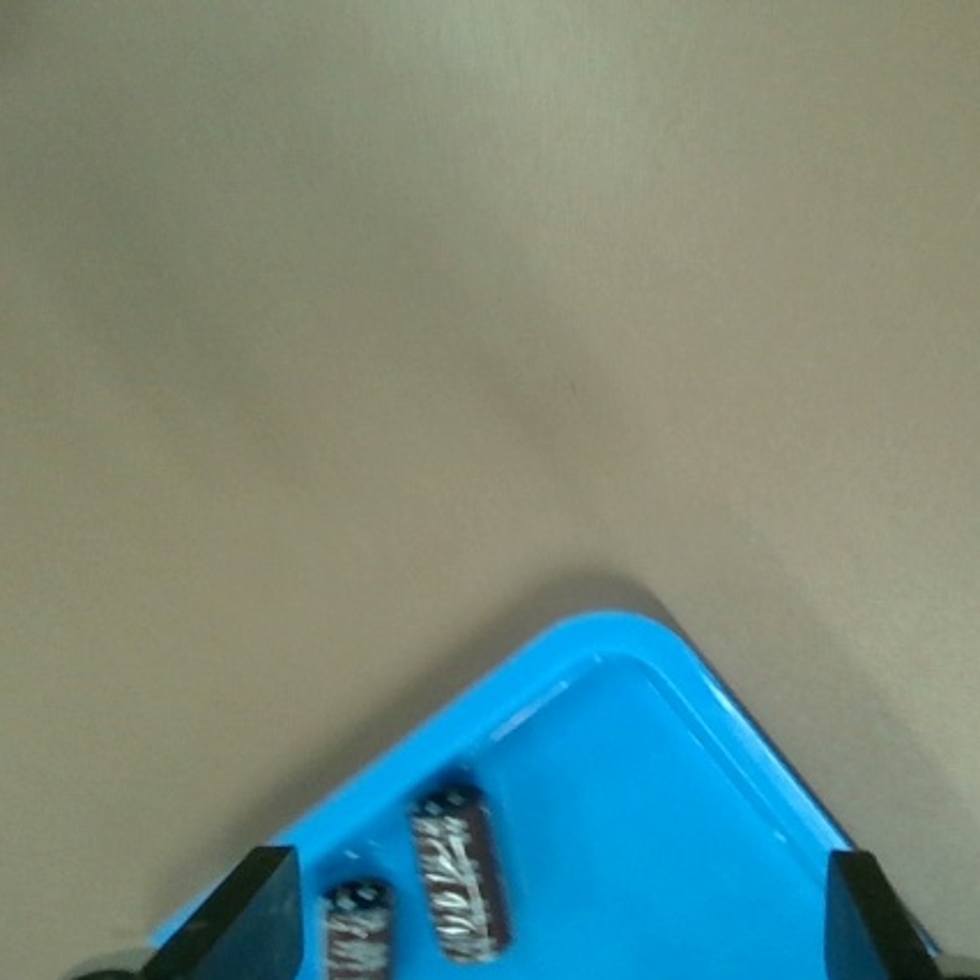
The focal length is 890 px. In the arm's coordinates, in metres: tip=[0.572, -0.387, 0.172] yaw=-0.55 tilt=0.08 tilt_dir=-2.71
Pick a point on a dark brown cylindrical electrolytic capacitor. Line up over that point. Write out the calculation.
Dark brown cylindrical electrolytic capacitor: at (456, 861)
Spot straight below the gripper: (612, 654)
Error right in the image ≈ -0.058 m
Error up in the image ≈ -0.073 m
Image right, in the arm's axes = (cos(yaw), sin(yaw)) = (cos(-0.55), sin(-0.55)) = (0.853, -0.523)
Image up, in the arm's axes = (-sin(yaw), cos(yaw)) = (0.523, 0.853)
Move = error right · image right + error up · image up = -0.058 · (0.853, -0.523) + (-0.073) · (0.523, 0.853) = (-0.088, -0.032) m
Goal = tip + move = (0.572, -0.387) + (-0.088, -0.032) = (0.484, -0.419) m
Length of the move = √((-0.088)² + (-0.032)²) = 0.094 m
Lined up before the move (within 0.02 m)? 0.094 ≥ 0.02, so no
